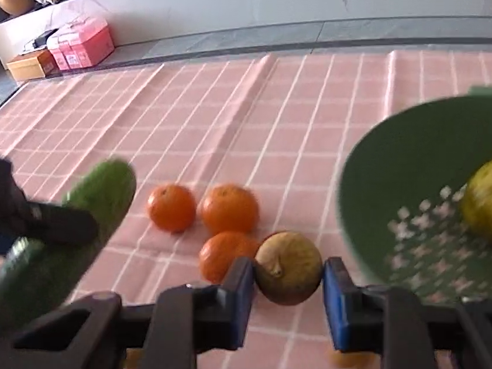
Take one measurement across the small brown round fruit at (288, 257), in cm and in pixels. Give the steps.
Actual size ≈ 2.4 cm
Edge pixels: (288, 231), (288, 305)
Size in pixels = 305 − 231 = 74 px
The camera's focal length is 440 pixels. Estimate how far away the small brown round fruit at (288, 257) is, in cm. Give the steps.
Depth = focal length × actual size ÷ size in pixels = 440 × 2.4 ÷ 74 = 14.3 cm
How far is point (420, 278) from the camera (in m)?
0.284
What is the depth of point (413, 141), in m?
0.307
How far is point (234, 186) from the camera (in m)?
0.341
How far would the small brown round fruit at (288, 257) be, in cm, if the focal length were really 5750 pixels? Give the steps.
Depth = focal length × actual size ÷ size in pixels = 5750 × 2.4 ÷ 74 = 186.5 cm
